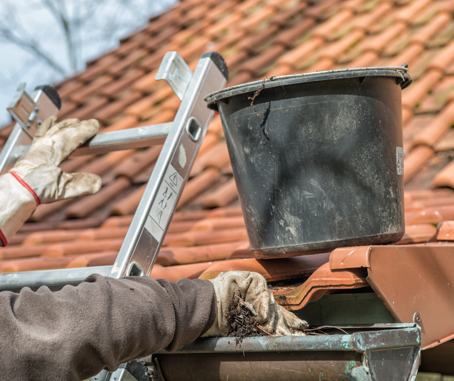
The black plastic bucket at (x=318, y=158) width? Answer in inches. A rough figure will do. About 11 in
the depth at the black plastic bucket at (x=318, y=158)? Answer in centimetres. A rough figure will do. About 108 cm
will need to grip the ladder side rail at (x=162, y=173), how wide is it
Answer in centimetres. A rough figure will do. About 6 cm
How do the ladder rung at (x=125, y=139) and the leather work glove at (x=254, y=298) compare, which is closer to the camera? The leather work glove
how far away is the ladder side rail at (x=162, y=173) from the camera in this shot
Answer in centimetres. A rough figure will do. About 117 cm
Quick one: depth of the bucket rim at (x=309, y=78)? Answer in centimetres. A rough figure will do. About 105 cm
